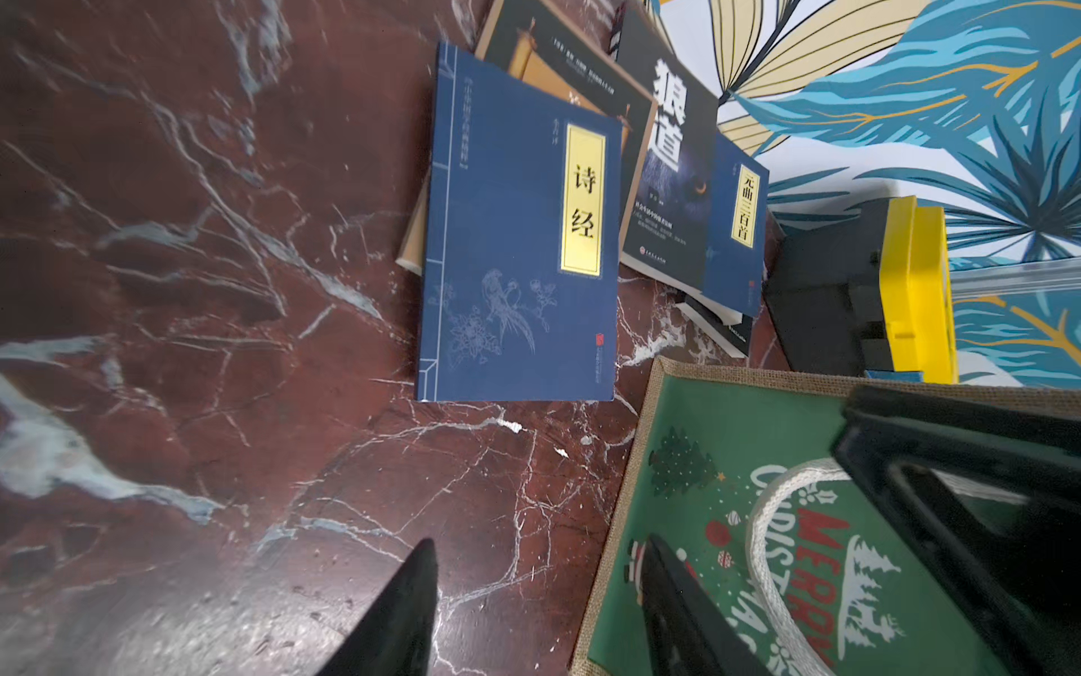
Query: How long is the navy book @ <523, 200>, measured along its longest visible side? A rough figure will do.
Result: It's 7 in long.
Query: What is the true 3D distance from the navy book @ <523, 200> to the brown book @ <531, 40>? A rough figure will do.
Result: 4 in or so.
